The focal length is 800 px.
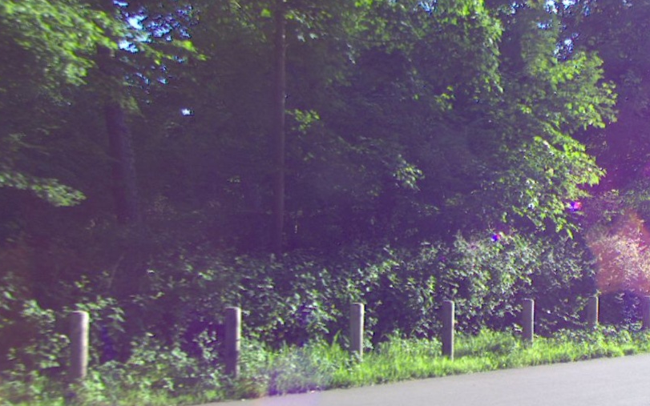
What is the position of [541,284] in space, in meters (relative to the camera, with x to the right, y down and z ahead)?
(3.73, 1.35, 13.33)

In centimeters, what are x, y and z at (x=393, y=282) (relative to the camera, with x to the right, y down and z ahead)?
(97, 106, 1095)

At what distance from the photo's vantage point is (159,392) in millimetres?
7957

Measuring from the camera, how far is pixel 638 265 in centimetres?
1430

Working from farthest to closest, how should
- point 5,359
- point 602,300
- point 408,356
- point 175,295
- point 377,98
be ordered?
point 377,98 > point 602,300 > point 408,356 > point 175,295 > point 5,359

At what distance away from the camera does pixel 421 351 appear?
10.0 meters

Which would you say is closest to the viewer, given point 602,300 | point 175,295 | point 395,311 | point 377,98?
point 175,295

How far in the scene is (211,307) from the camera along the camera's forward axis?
956cm

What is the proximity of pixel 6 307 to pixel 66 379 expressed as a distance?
51.5 inches

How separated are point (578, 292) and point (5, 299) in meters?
9.07

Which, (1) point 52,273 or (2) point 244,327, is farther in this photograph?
(2) point 244,327

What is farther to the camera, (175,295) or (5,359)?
(175,295)

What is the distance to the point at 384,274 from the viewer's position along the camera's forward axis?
11.7m

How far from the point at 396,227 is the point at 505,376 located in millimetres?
7666

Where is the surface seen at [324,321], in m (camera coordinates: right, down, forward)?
(0.01, 1.48, 10.26)

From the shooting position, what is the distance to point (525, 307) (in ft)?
37.8

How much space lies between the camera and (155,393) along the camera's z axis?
792cm

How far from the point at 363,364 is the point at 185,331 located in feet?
7.03

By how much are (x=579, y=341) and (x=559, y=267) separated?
1935 mm

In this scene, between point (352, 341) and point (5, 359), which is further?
point (352, 341)

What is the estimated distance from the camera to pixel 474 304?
39.2 feet

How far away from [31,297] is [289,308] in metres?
3.04

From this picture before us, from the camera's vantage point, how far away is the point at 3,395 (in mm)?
7438
